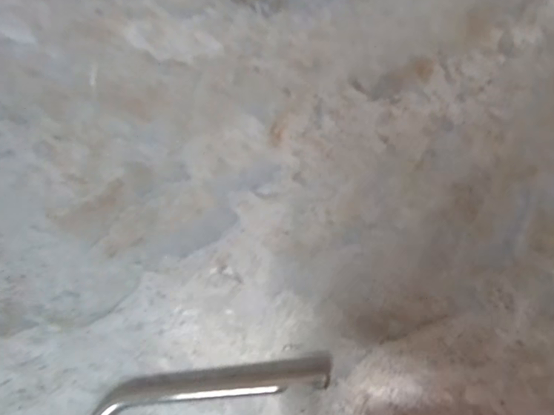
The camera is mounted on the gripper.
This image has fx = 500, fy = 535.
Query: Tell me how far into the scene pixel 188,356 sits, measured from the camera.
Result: 11.3 cm from the camera.
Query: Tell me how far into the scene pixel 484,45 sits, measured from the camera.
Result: 8.2 cm from the camera.
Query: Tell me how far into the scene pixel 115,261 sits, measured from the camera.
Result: 11.2 cm from the camera.
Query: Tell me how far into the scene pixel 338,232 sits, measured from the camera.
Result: 9.7 cm from the camera.
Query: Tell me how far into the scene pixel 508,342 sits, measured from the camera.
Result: 9.1 cm from the camera.
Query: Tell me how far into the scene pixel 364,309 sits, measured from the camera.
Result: 9.8 cm from the camera.
